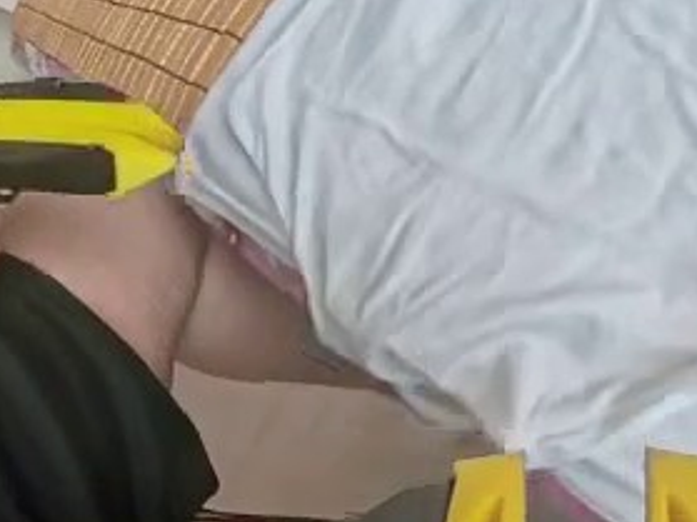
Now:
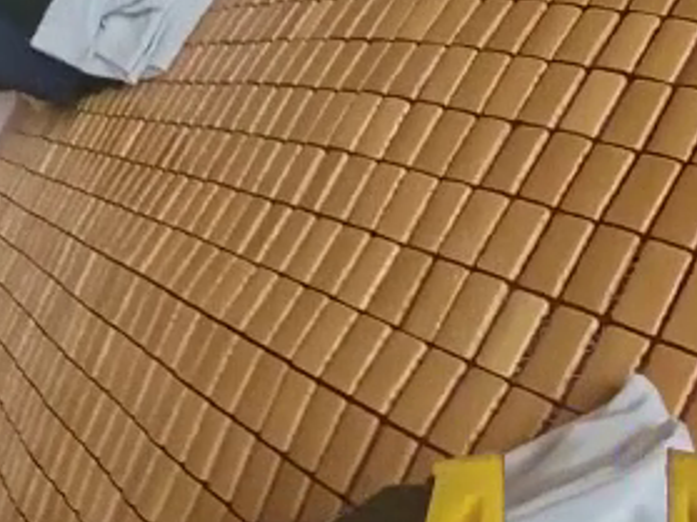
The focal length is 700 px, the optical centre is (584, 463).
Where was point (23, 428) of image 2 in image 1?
out of view
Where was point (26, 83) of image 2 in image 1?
out of view
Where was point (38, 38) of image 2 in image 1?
out of view
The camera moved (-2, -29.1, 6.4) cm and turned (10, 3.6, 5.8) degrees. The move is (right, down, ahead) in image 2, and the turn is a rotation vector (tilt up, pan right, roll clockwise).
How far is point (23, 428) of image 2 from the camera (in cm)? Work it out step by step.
In image 1: out of view, so can't triangulate
Estimated depth ≈ 43.6 cm
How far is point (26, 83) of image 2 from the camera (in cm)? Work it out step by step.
In image 1: out of view, so can't triangulate
Estimated depth ≈ 48.7 cm
